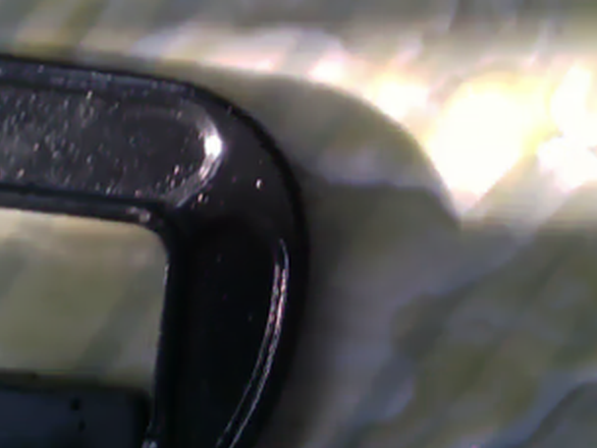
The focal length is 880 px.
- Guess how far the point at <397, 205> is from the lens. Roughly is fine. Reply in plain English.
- 0.27 meters, roughly.
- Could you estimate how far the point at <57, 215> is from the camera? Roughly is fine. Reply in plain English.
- The depth is 0.25 meters.
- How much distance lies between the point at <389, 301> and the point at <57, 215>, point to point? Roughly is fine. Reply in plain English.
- My estimate is 0.10 meters.
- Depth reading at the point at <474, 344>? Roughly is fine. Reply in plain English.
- The camera is 0.27 meters from the point at <474, 344>.
